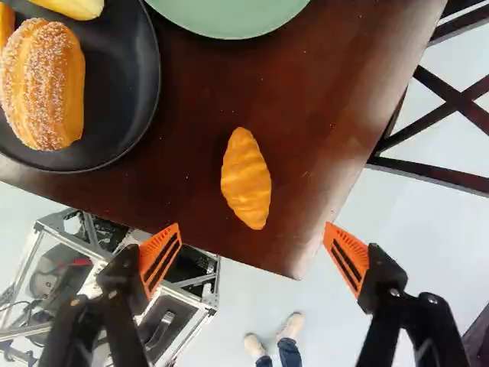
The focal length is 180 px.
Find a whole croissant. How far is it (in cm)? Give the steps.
Pixel: (246, 179)
Opposite edges: (243, 223), (249, 131)
Size in pixels = √((249 − 243)² + (223 − 131)²) = 92 px
Actual size ≈ 12.3 cm
Distance from the camera = focal length × actual size / size in pixels = 180 × 12.3 / 92 = 24.1 cm
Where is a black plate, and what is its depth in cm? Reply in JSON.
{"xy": [114, 127], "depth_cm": 23.7}
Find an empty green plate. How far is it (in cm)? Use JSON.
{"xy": [228, 17], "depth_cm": 20.7}
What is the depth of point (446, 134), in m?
1.040
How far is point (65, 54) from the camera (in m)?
0.177
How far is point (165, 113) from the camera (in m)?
0.243
